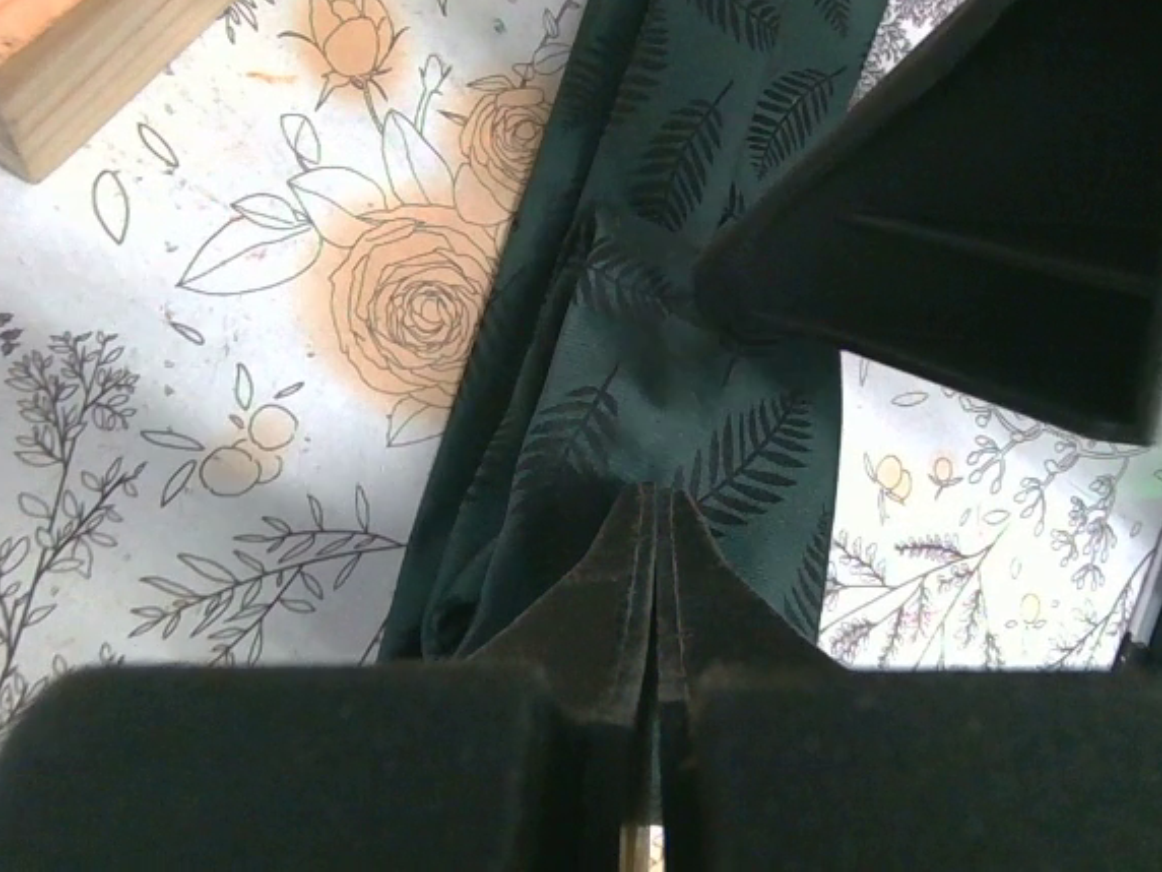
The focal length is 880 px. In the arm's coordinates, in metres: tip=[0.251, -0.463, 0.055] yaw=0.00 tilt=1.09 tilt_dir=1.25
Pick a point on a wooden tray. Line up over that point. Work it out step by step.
Wooden tray: at (15, 3)
Going straight down, the gripper lands at: (556, 503)
Error right in the picture ~ -0.093 m
Error up in the picture ~ 0.059 m
Picture right, in the arm's axes = (cos(yaw), sin(yaw)) = (cos(0.00), sin(0.00)) = (1.000, 0.000)
Picture up, in the arm's axes = (-sin(yaw), cos(yaw)) = (0.000, 1.000)
Move = error right * picture right + error up * picture up = -0.093 * (1.000, 0.000) + 0.059 * (0.000, 1.000) = (-0.093, 0.059) m
New position = tip + move = (0.251, -0.463) + (-0.093, 0.059) = (0.158, -0.404) m
Distance to move = sqrt((-0.093)**2 + 0.059**2) = 0.110 m
Lined up already (within 0.02 m)? 0.110 >= 0.02, so no
